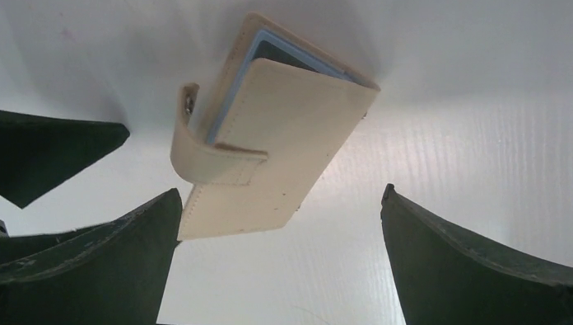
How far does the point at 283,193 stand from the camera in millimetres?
205

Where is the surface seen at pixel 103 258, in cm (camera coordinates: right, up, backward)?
(-4.4, -2.3, -8.4)

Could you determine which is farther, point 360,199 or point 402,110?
point 360,199

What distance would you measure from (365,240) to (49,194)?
0.260 metres

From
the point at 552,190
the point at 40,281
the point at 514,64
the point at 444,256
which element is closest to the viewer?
the point at 40,281

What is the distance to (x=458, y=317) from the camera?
85 mm

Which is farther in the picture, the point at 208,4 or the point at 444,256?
the point at 208,4

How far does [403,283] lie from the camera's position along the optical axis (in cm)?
12.1

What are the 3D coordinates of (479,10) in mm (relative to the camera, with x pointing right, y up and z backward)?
(87, 68, -157)

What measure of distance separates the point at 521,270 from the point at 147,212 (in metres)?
0.101

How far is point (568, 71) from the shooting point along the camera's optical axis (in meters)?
0.159

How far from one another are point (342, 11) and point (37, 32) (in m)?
0.197

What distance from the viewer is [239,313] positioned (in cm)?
29.7

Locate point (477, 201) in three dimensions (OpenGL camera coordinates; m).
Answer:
(0.106, -0.022, -0.198)

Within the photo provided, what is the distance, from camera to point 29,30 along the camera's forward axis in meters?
0.226

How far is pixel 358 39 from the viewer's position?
0.578 ft

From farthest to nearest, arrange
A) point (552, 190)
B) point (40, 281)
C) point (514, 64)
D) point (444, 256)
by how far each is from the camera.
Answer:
point (552, 190) > point (514, 64) > point (444, 256) > point (40, 281)

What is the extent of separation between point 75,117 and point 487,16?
26.0 centimetres

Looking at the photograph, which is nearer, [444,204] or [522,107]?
[522,107]

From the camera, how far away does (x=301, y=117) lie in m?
0.171

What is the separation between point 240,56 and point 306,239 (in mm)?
127

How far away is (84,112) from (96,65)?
39 millimetres

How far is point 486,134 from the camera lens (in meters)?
0.180
